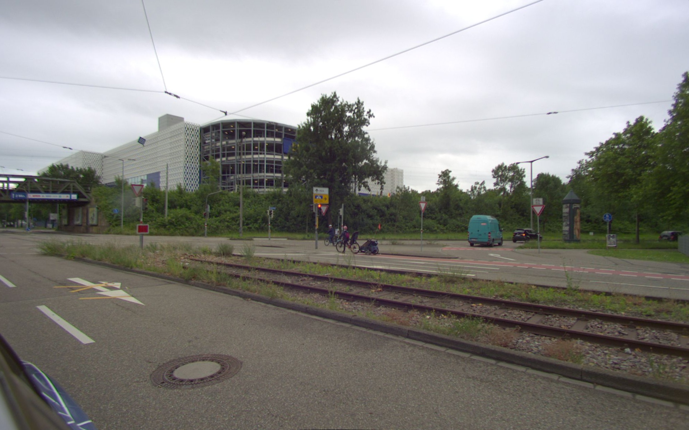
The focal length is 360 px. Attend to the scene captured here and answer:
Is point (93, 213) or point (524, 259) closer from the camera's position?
point (524, 259)

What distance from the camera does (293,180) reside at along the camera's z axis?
62101mm

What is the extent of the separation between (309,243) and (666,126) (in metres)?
32.9

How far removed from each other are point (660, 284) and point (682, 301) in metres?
4.20

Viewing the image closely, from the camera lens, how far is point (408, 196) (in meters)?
53.7

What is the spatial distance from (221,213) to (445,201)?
39096mm

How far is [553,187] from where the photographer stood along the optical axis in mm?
59731

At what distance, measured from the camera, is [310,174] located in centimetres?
5838

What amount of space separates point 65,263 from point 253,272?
8.03 meters

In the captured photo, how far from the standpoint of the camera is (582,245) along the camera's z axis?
32848mm

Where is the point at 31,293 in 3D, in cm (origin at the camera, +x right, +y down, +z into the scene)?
(-654, 166, 762)

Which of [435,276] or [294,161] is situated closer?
[435,276]

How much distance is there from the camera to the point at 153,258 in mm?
16456

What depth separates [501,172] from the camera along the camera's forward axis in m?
68.0

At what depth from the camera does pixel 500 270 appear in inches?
526

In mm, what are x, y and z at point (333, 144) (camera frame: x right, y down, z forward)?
(-890, -9770, 52290)

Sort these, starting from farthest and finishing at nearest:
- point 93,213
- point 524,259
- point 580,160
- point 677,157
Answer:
point 580,160 > point 93,213 > point 677,157 > point 524,259

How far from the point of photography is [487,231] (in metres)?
30.9

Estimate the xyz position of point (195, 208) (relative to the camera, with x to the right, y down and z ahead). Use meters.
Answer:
(-21.77, -0.72, 54.17)

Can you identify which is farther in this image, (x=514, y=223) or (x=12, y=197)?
(x=514, y=223)

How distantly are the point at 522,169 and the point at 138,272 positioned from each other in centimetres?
7037

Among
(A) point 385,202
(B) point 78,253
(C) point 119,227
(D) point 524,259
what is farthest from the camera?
(A) point 385,202

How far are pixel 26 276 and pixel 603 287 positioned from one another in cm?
1596
